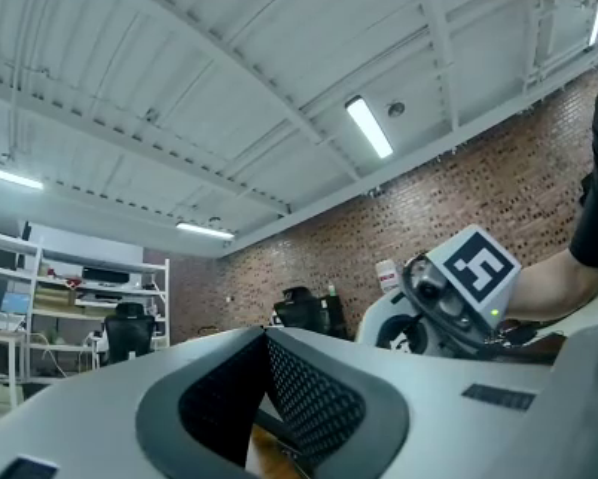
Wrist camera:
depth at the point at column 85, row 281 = 2.88m
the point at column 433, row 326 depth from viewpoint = 0.20m
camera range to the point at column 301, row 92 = 2.54m
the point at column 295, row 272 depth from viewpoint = 5.25m
